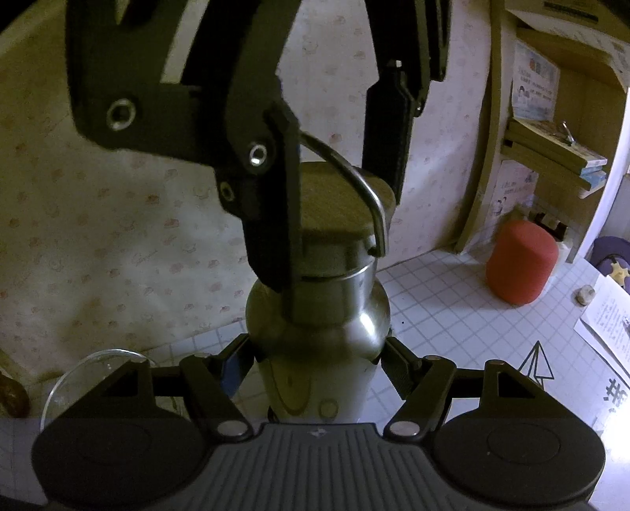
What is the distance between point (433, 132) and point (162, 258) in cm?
25.5

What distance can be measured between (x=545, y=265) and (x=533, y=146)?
0.126 m

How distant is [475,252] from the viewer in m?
0.351

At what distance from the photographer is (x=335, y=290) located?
0.089 meters

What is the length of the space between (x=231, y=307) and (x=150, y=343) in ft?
0.291

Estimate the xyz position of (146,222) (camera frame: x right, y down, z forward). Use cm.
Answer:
(-11.8, -3.3, 17.0)

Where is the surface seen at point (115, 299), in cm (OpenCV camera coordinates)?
(-16.5, 2.2, 19.2)

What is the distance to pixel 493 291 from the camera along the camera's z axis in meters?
0.295

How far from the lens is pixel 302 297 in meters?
0.091

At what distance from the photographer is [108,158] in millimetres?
129

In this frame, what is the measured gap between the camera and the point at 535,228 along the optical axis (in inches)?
10.26

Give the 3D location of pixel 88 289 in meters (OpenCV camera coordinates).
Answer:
(-0.180, 0.014, 0.172)

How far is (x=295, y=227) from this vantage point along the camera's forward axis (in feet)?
0.221

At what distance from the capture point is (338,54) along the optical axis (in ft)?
0.504

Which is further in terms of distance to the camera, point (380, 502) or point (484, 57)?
point (484, 57)

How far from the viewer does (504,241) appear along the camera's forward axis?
266 millimetres

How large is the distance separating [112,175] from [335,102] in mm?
155

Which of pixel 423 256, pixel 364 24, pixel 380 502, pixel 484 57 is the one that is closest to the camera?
pixel 380 502

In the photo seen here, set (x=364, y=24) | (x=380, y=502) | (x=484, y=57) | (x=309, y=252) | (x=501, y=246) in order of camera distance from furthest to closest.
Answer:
(x=501, y=246), (x=484, y=57), (x=364, y=24), (x=309, y=252), (x=380, y=502)

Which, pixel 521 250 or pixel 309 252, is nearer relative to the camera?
pixel 309 252

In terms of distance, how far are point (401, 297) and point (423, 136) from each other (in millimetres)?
161

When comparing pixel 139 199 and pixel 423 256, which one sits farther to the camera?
pixel 423 256

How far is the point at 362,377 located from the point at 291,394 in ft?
0.103
